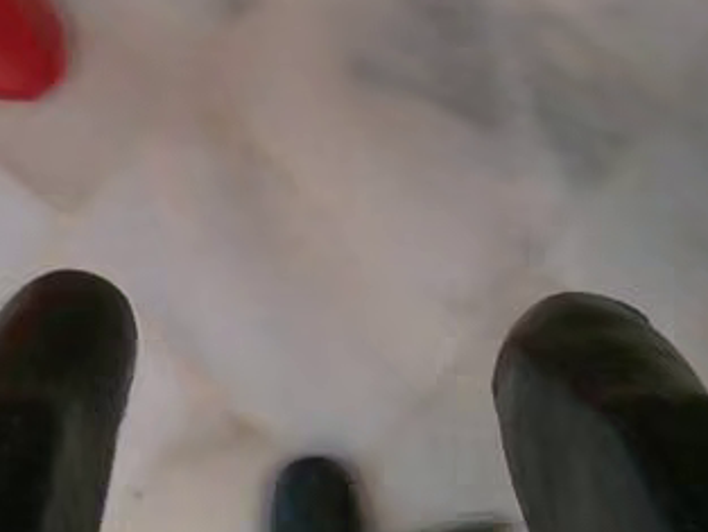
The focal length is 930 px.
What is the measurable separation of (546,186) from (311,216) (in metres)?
0.172

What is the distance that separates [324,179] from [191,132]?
4.03 inches

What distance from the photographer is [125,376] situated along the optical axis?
3.99 inches

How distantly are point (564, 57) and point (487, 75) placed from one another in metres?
0.068

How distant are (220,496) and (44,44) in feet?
1.095

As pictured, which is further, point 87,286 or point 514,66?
point 514,66

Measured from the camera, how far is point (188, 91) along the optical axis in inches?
26.02

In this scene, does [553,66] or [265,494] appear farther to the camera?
[553,66]

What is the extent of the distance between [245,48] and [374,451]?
11.99 inches

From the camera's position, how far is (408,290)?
2.158 ft

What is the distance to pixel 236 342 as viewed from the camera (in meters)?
0.640

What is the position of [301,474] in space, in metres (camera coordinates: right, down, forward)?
(-0.037, 0.142, 0.620)

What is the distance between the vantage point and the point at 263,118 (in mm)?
663

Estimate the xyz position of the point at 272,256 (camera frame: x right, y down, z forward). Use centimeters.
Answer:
(-6.0, -0.7, 65.0)

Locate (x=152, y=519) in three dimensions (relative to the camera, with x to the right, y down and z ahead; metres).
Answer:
(-0.140, 0.175, 0.616)

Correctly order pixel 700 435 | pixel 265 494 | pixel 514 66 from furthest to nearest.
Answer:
pixel 514 66
pixel 265 494
pixel 700 435

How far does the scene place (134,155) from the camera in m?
0.650

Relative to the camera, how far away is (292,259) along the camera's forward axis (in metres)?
0.652

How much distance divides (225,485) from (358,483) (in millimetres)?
93

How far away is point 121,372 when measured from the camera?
98 mm

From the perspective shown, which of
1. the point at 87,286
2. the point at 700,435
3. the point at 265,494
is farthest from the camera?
the point at 265,494

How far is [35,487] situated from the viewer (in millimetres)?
62
